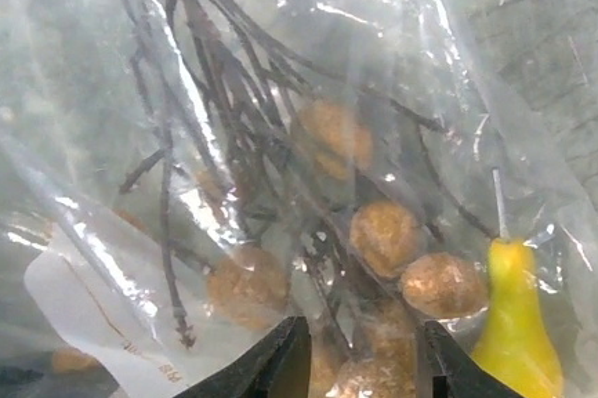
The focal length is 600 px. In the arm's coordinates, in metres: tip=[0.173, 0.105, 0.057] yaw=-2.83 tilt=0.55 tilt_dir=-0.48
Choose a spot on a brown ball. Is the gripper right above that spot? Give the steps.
Brown ball: at (383, 227)
Where the gripper would land: (391, 296)
Gap right in the picture ≈ -0.006 m
Gap up in the picture ≈ 0.016 m
Picture right, in the arm's axes = (cos(yaw), sin(yaw)) = (cos(-2.83), sin(-2.83)) = (-0.952, -0.307)
Picture up, in the arm's axes = (-sin(yaw), cos(yaw)) = (0.307, -0.952)
Move = gap right * picture right + gap up * picture up = -0.006 * (-0.952, -0.307) + 0.016 * (0.307, -0.952) = (0.011, -0.013) m
Goal = tip + move = (0.173, 0.105) + (0.011, -0.013) = (0.184, 0.092) m
Length of the move = sqrt(0.011^2 + (-0.013)^2) = 0.017 m
Lined up (within 0.02 m)? 0.017 < 0.02, so yes
